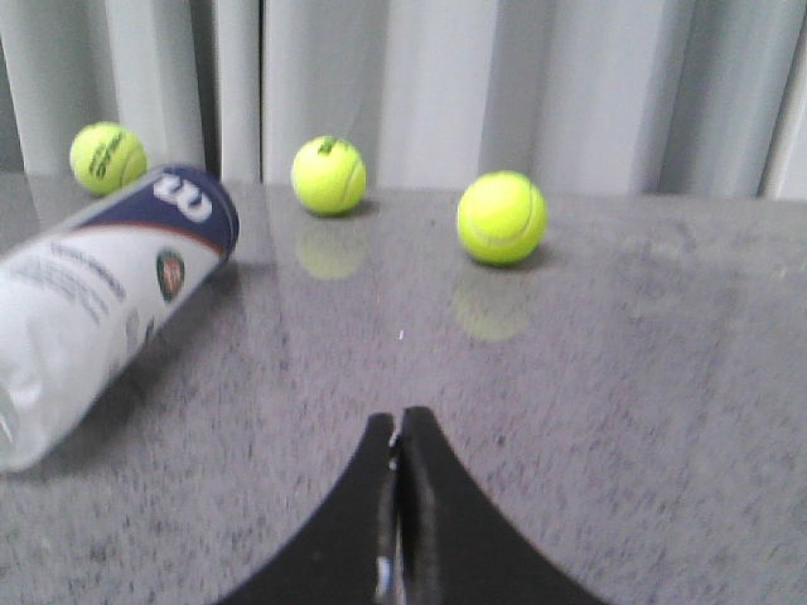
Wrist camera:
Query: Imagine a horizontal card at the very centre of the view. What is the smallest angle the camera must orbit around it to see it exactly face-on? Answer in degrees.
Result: 64
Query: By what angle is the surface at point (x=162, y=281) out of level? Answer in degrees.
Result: 78
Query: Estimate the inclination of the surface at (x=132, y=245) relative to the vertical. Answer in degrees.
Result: 49
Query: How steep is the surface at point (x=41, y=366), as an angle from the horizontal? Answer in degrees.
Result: 63
